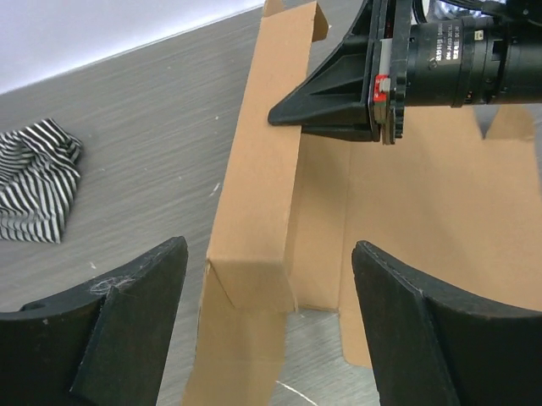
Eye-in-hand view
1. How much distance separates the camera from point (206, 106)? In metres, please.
0.520
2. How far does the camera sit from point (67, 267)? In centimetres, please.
42.8
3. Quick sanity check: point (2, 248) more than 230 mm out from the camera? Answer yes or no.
yes
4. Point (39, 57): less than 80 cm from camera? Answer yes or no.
yes
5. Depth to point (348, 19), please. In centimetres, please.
57.3
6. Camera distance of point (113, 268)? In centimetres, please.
42.3
